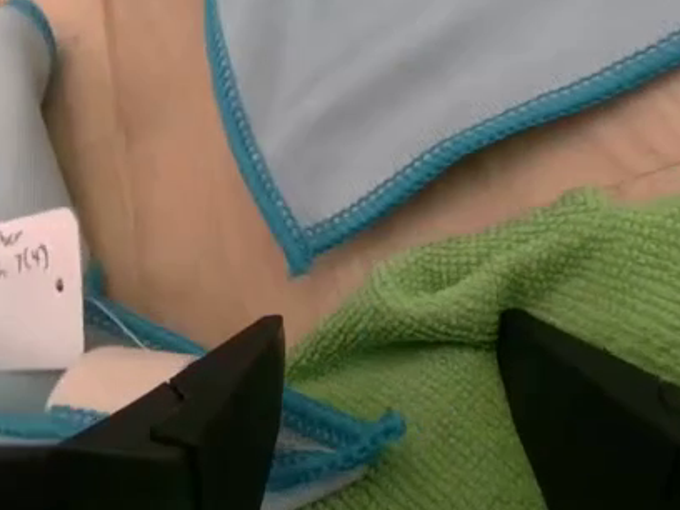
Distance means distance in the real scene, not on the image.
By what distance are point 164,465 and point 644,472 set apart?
0.054m

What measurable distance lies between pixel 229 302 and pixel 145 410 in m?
0.064

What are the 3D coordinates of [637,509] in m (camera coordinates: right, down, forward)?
(0.036, 0.031, 0.066)

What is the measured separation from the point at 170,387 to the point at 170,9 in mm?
127

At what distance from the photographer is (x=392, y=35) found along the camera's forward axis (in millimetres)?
133

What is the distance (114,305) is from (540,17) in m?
0.125

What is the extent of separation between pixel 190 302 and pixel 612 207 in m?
0.096

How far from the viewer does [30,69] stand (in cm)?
16.1

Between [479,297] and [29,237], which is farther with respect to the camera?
[29,237]

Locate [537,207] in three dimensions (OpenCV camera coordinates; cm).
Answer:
(4.1, -1.0, 11.2)

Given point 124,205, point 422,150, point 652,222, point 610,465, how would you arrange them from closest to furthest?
point 610,465 < point 652,222 < point 422,150 < point 124,205

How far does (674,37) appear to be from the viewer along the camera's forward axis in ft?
0.367

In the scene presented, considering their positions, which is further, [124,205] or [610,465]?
[124,205]

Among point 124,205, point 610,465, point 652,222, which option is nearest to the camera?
point 610,465

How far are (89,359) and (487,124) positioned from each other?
0.102 meters

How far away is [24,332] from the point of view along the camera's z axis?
13.1 cm

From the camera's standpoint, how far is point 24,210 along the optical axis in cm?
14.6

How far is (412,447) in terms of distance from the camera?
0.104m

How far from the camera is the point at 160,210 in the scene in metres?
0.142

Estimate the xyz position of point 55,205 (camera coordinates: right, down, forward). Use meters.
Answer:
(-0.079, -0.014, 0.148)

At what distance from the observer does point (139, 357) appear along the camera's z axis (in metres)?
0.116

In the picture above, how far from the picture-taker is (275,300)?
126 millimetres
